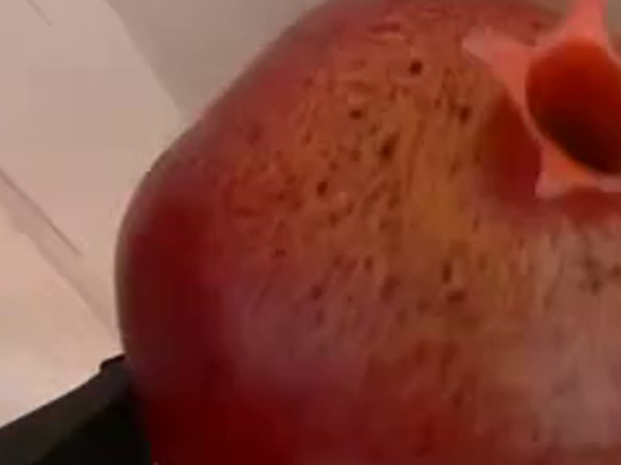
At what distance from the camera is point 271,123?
0.078m

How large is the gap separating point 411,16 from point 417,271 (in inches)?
0.97

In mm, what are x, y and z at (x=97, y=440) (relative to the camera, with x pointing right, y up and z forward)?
(-22, -22, 89)

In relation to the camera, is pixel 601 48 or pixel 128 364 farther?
pixel 128 364

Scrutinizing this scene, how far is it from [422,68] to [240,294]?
26 mm

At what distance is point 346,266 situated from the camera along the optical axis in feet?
0.241

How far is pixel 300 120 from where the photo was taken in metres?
0.077

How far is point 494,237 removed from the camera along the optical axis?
7.0 cm

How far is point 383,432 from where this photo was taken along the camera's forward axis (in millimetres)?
73

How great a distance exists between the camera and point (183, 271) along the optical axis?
0.264 feet

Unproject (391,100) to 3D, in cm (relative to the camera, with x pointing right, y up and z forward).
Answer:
(0.7, 1.2, 7.5)

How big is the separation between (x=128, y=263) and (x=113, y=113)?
57 mm

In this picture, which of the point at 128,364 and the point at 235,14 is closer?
the point at 128,364

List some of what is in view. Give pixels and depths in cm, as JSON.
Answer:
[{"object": "red pomegranate", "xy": [463, 320], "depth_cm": 7.1}]

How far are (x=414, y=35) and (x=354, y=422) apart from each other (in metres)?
0.036

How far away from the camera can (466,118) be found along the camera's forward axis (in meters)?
0.073

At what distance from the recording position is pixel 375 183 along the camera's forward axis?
0.241 feet
